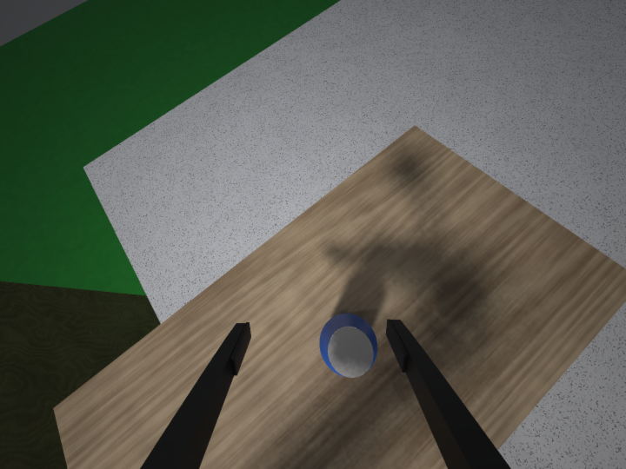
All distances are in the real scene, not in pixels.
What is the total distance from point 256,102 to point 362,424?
21.16 inches

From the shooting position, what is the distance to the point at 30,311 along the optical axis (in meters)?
0.488

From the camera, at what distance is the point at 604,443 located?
0.213 m

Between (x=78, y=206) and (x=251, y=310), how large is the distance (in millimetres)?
1962

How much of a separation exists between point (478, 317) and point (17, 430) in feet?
2.374

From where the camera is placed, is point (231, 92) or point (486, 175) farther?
point (231, 92)

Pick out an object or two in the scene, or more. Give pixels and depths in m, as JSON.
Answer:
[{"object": "bottle", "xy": [348, 345], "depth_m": 0.146}]

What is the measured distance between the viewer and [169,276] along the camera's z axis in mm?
325

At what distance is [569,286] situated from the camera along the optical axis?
0.853 feet

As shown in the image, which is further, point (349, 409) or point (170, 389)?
point (170, 389)

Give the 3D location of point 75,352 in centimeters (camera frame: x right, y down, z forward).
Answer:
(-55.2, 27.4, 50.5)

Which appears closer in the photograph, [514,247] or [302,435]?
[302,435]

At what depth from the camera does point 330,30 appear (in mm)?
486

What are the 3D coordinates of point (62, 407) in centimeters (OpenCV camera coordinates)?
(-31.8, 22.0, 27.6)

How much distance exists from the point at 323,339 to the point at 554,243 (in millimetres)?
325

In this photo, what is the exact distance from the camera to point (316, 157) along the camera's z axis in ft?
1.213

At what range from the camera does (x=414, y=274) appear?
28.5 centimetres

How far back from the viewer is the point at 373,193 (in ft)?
1.088
